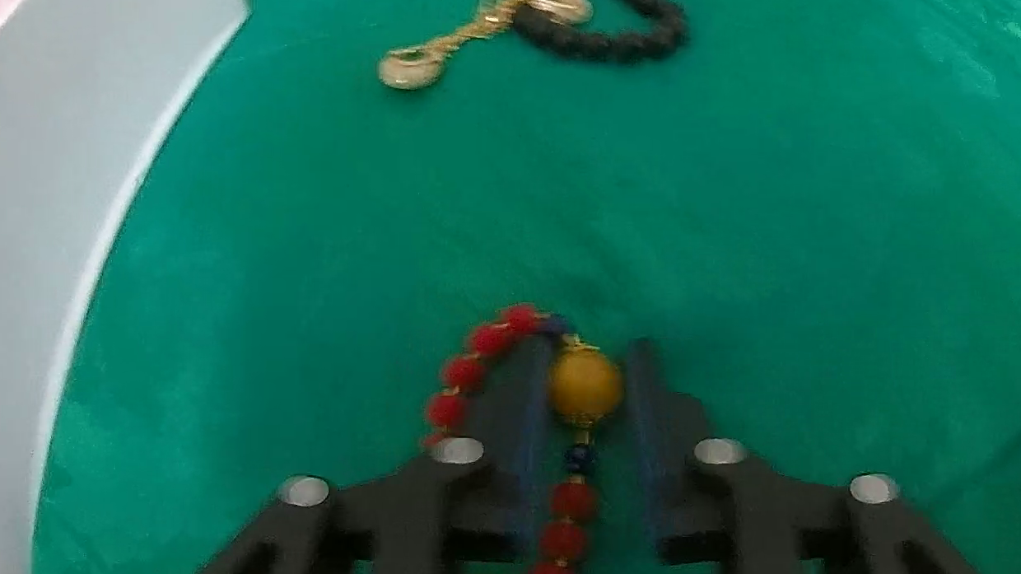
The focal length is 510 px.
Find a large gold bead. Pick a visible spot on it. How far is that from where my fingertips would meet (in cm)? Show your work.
Where the fingertips would meet: pixel (580, 358), depth ~ 13.1 cm
Large gold bead: pixel (584, 381), depth ~ 10.7 cm
Ahead = object depth - fingertip depth = 10.7 - 13.1 = -2.4 cm
Right of the fingertips ~ 0.1 cm
Down from the fingertips ~ -0.1 cm
Total distance = sqrt(ahead**2 + right**2 + down**2) = sqrt((-2.4)**2 + 0.1**2 + (-0.1)**2) = 2.4 cm
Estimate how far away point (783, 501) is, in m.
0.06
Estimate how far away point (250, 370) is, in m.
0.11
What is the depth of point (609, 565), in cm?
9.3
